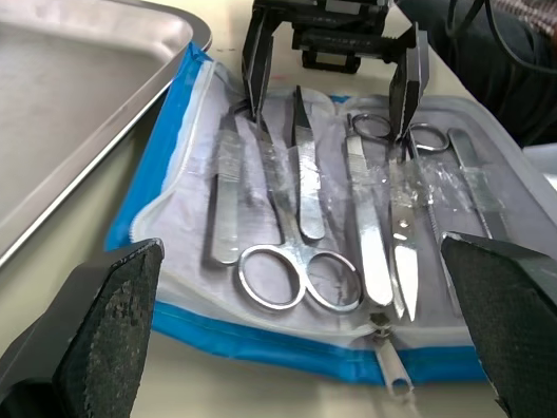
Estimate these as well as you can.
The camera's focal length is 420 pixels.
**Question:** How far off is the spot at pixel (380, 171) from whoever took this picture? Use a full sentence.
**Answer:** The z-distance from the camera to the spot at pixel (380, 171) is 8.0 inches.

**Question:** Distance of the spot at pixel (512, 308) from the lens? Use a full sentence.
**Answer:** Judging by eye, the spot at pixel (512, 308) is 3.0 inches from the camera.

**Question:** what's the real distance the spot at pixel (512, 308) to the spot at pixel (497, 314)
Use a full sentence.
**Answer:** The vector from the spot at pixel (512, 308) to the spot at pixel (497, 314) has a length of 0.2 inches.

**Question:** Estimate how far from the lens the spot at pixel (497, 314) is. Use a full sentence.
**Answer:** The spot at pixel (497, 314) lies at roughly 3.2 inches from the camera.

